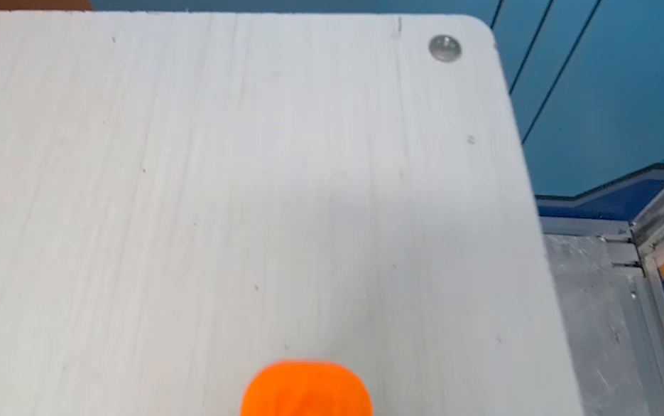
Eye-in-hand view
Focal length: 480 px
From the lens, point [248, 311] is about 13.0cm away.
The distance from point [70, 308] to point [641, 112] is 50.7cm.
The range from the camera to point [70, 308] is 12.9cm.
The estimated distance from point [253, 176] to point [52, 276] is 6.5cm.
In camera coordinates, point [52, 276] has a depth of 13.4cm.
